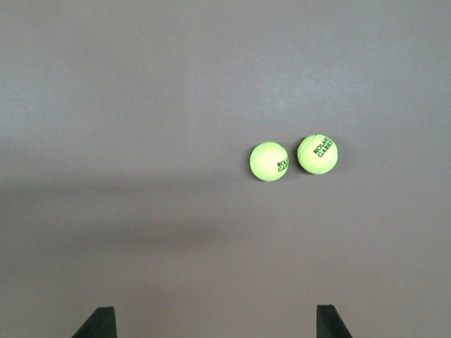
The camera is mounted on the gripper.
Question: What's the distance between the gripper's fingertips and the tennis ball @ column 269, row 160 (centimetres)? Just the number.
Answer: 42.6

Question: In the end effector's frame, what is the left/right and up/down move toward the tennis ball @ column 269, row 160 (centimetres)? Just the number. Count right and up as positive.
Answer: [6.5, 5.8]

